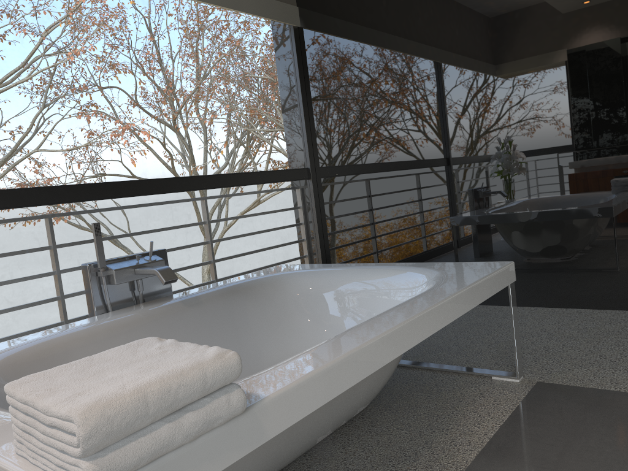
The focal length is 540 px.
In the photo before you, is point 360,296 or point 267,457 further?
point 360,296

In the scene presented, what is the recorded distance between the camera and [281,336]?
2609 millimetres

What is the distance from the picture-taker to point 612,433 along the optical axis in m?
1.78

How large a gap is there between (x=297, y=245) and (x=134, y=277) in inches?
154

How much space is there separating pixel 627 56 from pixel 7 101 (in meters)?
4.14

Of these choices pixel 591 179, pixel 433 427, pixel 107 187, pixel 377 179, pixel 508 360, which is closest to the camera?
pixel 433 427

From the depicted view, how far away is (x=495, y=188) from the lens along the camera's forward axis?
3494mm

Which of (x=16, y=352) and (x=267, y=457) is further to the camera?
(x=16, y=352)

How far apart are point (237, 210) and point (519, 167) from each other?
2911 millimetres

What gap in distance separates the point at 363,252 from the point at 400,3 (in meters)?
1.80

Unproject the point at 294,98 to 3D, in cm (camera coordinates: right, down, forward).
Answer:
(-31, -210, 868)

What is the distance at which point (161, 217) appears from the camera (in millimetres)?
4667

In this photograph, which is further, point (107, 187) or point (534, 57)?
point (534, 57)

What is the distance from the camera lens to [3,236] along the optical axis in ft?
12.5

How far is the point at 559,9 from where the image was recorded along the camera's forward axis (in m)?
3.13

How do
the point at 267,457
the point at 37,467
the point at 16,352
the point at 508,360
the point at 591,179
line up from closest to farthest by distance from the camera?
the point at 37,467 < the point at 267,457 < the point at 16,352 < the point at 508,360 < the point at 591,179

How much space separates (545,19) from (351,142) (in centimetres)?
153

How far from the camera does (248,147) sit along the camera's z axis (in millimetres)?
17639

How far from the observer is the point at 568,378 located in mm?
2271

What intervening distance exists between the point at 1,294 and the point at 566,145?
150 inches

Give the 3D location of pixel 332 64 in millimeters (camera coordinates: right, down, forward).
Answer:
(142, -1258, 4122)

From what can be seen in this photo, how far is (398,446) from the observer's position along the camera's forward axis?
187 centimetres

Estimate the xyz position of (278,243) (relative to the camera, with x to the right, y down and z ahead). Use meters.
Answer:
(-0.38, 0.14, 5.84)
